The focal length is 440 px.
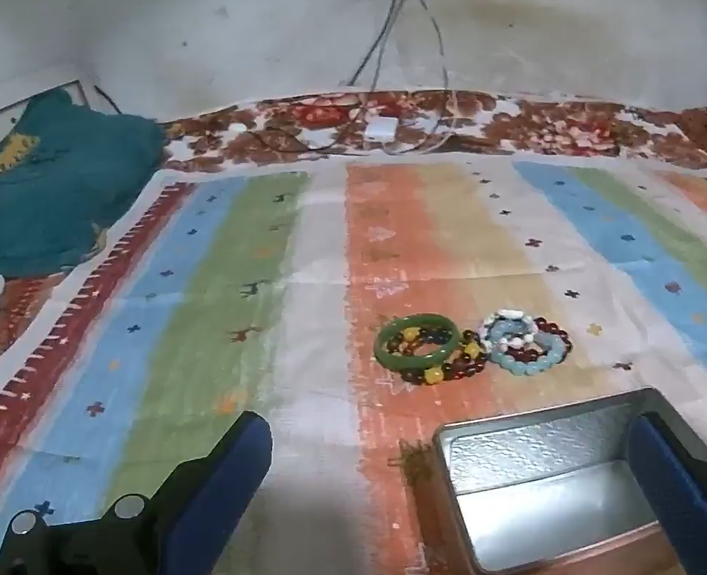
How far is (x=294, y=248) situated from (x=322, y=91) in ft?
2.343

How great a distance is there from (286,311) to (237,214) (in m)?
0.280

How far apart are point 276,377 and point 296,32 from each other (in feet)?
3.205

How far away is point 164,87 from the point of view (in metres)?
1.072

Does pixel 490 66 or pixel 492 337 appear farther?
pixel 490 66

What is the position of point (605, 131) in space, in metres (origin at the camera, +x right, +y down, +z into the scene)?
(0.615, -0.406, 0.930)

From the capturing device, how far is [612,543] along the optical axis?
0.140 meters

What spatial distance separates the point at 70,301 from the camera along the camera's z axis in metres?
0.483

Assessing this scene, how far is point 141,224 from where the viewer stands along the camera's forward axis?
66.6cm

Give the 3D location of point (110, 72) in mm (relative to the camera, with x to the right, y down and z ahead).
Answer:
(-742, -604, 1035)

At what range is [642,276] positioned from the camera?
0.440m

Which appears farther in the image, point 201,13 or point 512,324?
point 201,13

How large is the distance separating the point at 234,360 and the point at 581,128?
0.982 meters

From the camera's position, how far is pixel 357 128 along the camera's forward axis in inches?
38.81

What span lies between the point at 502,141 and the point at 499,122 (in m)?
0.096

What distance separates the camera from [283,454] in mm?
284

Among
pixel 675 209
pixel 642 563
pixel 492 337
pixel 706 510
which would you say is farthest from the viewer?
pixel 675 209

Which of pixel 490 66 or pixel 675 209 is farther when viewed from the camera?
pixel 490 66

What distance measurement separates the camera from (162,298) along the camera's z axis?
1.553ft

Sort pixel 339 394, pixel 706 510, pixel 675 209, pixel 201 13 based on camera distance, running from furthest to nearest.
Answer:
pixel 201 13, pixel 675 209, pixel 339 394, pixel 706 510

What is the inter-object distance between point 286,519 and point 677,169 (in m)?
1.066

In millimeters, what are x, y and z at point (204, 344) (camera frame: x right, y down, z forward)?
(-141, 52, 397)

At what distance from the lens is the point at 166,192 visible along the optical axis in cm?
77.6
